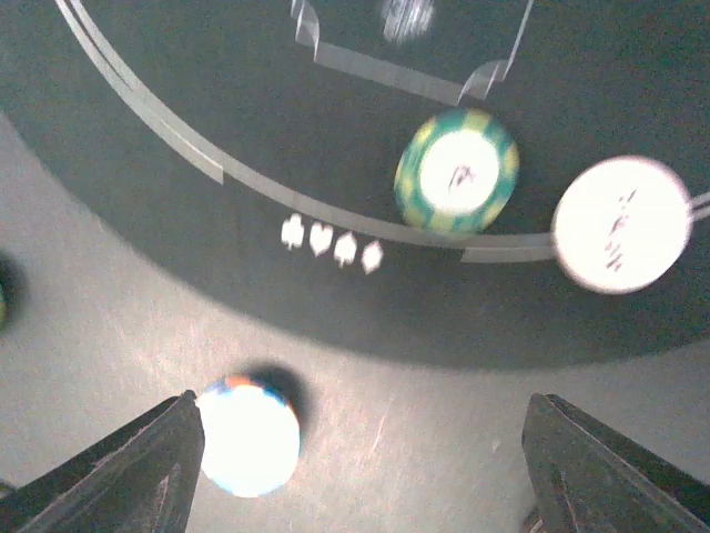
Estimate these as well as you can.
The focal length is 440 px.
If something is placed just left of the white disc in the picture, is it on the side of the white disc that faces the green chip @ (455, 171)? yes
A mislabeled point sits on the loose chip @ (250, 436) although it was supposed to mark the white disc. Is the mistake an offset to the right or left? left
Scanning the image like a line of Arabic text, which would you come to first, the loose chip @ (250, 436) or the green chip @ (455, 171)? the green chip
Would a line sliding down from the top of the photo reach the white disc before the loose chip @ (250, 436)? yes
